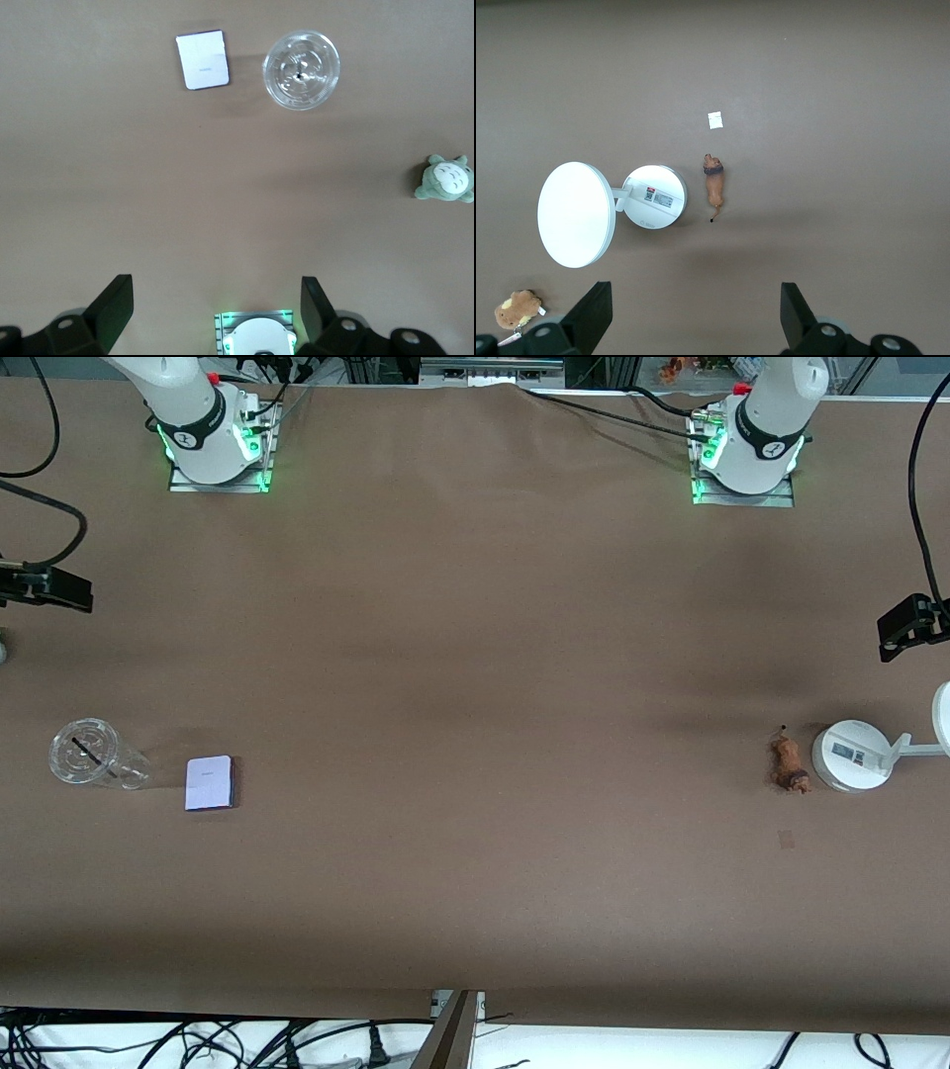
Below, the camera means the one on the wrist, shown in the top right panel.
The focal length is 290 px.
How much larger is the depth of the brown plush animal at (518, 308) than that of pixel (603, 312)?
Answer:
About 412 mm
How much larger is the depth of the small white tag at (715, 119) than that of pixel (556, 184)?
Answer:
About 209 mm
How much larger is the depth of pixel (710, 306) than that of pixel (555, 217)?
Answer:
About 236 mm
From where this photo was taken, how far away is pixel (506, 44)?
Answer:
About 546 mm
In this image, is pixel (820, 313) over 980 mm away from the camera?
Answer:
No
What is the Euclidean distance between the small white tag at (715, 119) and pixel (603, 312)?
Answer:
About 438 mm
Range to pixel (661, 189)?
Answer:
About 519 mm
